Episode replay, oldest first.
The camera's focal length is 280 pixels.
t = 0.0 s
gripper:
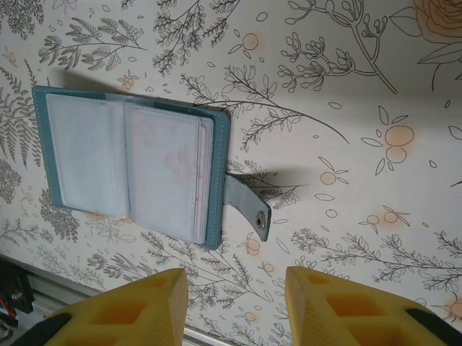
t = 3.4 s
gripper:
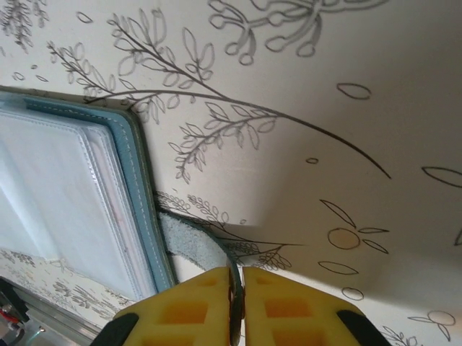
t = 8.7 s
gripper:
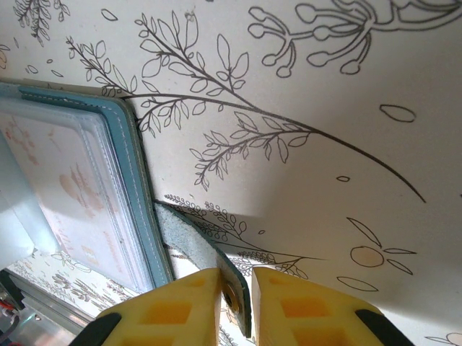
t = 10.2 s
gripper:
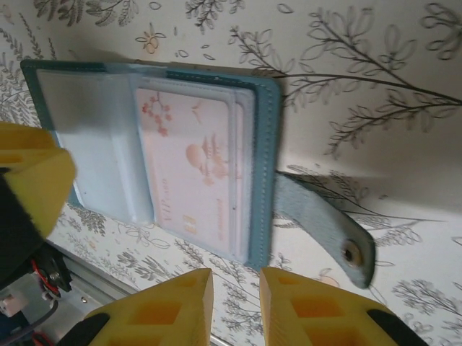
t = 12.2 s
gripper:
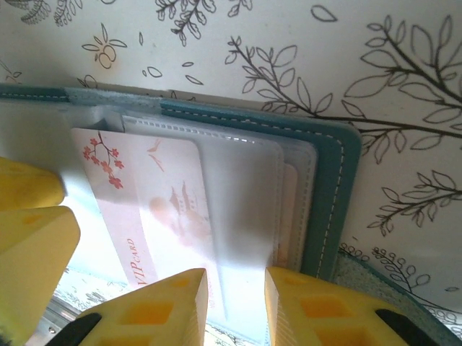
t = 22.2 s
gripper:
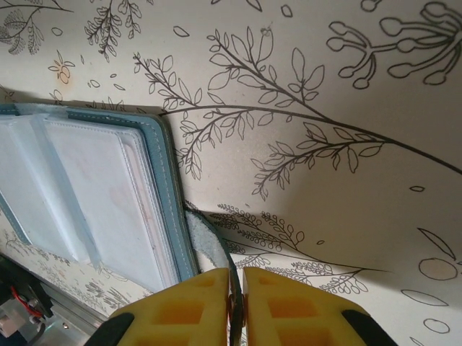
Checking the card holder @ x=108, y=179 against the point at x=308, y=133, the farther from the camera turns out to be the card holder @ x=108, y=179.
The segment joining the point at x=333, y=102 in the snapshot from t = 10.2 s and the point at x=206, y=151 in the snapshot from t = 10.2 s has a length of 6 centimetres.
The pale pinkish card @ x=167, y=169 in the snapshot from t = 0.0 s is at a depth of 20 centimetres.
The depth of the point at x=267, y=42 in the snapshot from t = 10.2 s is 11 centimetres.
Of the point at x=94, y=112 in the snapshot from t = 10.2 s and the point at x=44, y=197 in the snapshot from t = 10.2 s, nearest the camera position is the point at x=44, y=197 in the snapshot from t = 10.2 s.
